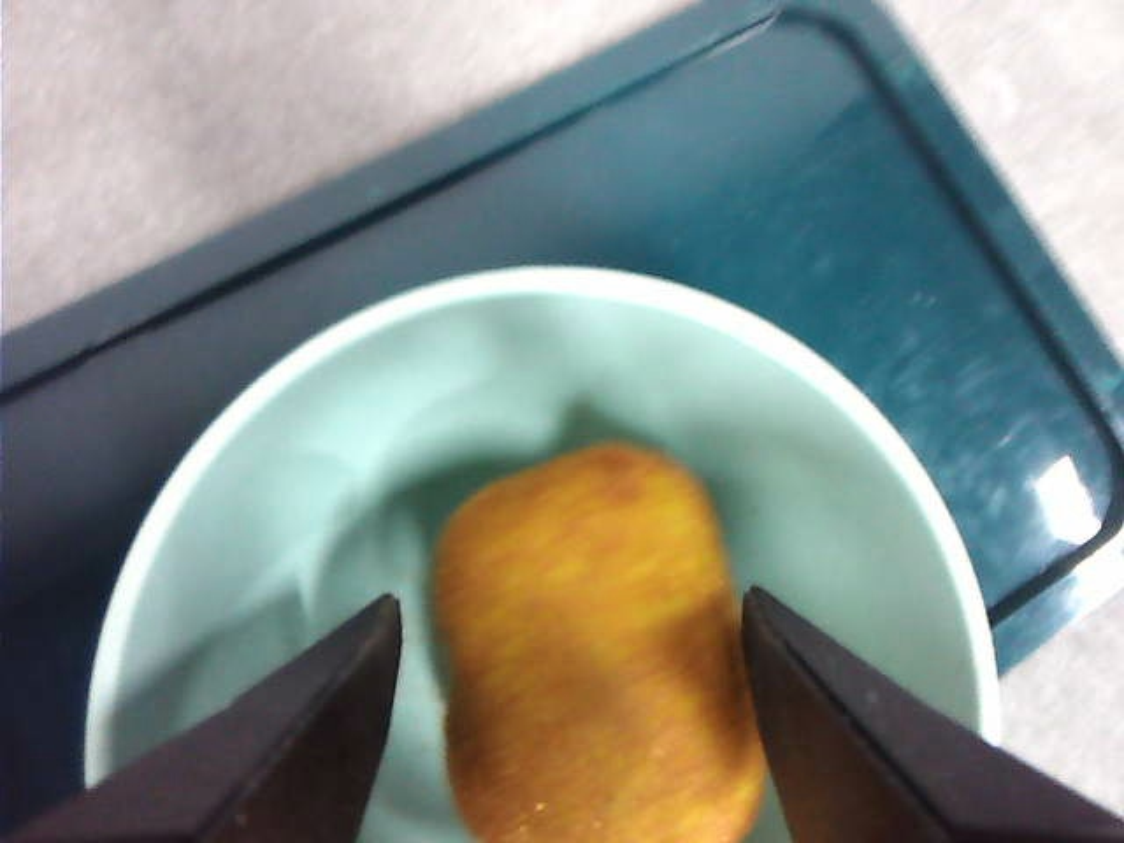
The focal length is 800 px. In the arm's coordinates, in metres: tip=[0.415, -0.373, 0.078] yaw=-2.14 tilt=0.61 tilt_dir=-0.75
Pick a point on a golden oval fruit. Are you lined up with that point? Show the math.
Golden oval fruit: at (594, 641)
Going straight down, the gripper lands at: (581, 614)
Gap right in the image ≈ 0.000 m
Gap up in the image ≈ -0.004 m
Image right, in the arm's axes = (cos(yaw), sin(yaw)) = (cos(-2.14), sin(-2.14)) = (-0.539, -0.842)
Image up, in the arm's axes = (-sin(yaw), cos(yaw)) = (0.842, -0.539)
Move = gap right × image right + gap up × image up = 0.000 × (-0.539, -0.842) + (-0.004) × (0.842, -0.539) = (-0.003, 0.002) m
Goal = tip + move = (0.415, -0.373) + (-0.003, 0.002) = (0.412, -0.371) m
Distance to move = √((-0.003)² + 0.002²) = 0.004 m
Lined up (within 0.02 m)? 0.004 < 0.02, so yes
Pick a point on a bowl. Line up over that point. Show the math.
Bowl: at (527, 378)
Going straight down, the gripper lands at: (581, 614)
Gap right in the image ≈ -0.008 m
Gap up in the image ≈ 0.042 m
Image right, in the arm's axes = (cos(yaw), sin(yaw)) = (cos(-2.14), sin(-2.14)) = (-0.539, -0.842)
Image up, in the arm's axes = (-sin(yaw), cos(yaw)) = (0.842, -0.539)
Move = gap right × image right + gap up × image up = -0.008 × (-0.539, -0.842) + 0.042 × (0.842, -0.539) = (0.040, -0.016) m
Goal = tip + move = (0.415, -0.373) + (0.040, -0.016) = (0.455, -0.389) m
Distance to move = √(0.040² + (-0.016)²) = 0.043 m
Already lined up (within 0.02 m)? 0.043 ≥ 0.02, so no
